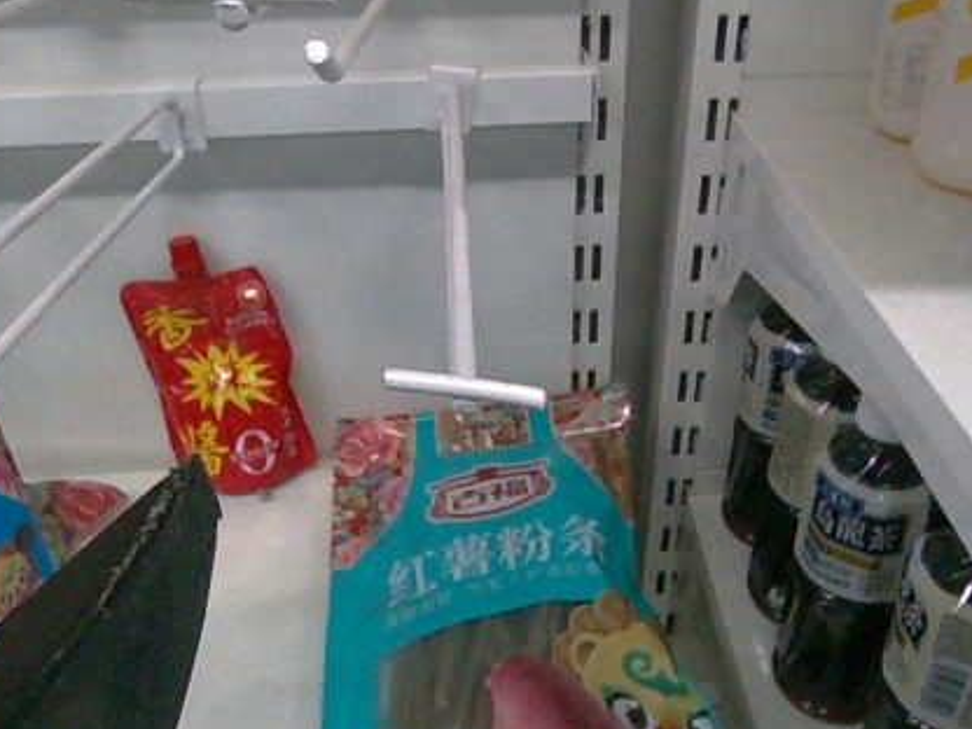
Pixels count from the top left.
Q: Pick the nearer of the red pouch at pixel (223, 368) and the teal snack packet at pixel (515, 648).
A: Should be the teal snack packet.
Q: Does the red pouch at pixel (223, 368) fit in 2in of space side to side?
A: No
